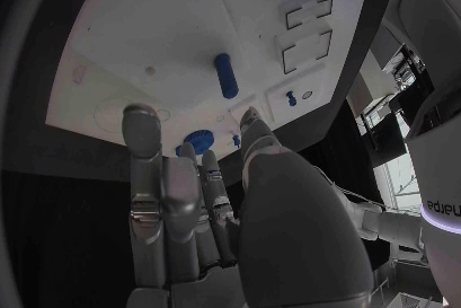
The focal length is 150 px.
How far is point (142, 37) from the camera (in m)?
0.084
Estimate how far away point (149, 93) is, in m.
0.133
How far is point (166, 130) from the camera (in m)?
0.219
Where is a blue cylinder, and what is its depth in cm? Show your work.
Pixel: (229, 86)
Edge pixels: (220, 54), (232, 97)
Size in the image = √((232 − 220)² + (97 − 54)²) = 45 px
Physical size ≈ 4.2 cm
Distance = focal length × physical size / size in the image = 150 × 4.2 / 45 = 14.0 cm
